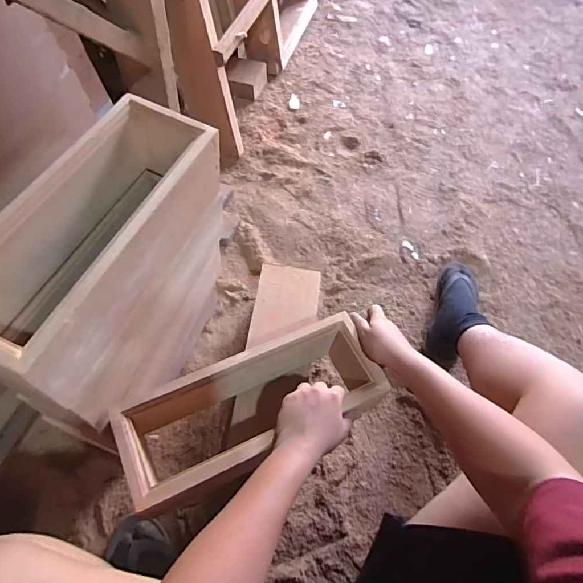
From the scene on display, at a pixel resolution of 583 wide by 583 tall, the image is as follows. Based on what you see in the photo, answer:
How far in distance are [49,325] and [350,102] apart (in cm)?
135.0

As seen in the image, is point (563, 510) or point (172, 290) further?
point (172, 290)

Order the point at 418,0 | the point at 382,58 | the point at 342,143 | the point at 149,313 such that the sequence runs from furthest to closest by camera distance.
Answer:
the point at 418,0 > the point at 382,58 > the point at 342,143 > the point at 149,313

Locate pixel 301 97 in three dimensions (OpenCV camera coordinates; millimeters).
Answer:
(33, -681, 1454)

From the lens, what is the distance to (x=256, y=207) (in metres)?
1.170

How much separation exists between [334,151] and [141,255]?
968mm

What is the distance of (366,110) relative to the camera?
146.2 centimetres

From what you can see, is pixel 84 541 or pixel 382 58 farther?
pixel 382 58

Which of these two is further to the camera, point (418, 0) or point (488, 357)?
point (418, 0)

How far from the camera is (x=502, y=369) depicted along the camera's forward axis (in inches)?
27.34

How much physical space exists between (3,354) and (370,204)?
3.369ft

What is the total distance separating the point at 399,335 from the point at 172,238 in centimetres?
36.2

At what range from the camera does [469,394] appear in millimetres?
505

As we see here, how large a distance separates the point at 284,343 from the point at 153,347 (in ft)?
0.712

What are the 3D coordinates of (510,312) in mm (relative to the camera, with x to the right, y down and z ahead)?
(548, 53, 1058)

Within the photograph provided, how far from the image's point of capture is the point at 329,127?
1386 millimetres

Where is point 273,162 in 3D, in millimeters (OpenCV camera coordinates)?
(-58, -392, 1259)

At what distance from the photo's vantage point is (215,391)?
657mm

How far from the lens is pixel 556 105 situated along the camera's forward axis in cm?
156.1

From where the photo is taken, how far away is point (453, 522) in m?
0.517

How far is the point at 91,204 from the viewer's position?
1.948 ft

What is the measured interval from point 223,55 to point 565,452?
102.6cm

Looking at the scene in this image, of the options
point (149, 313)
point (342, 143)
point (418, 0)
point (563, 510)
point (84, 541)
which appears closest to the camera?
point (563, 510)
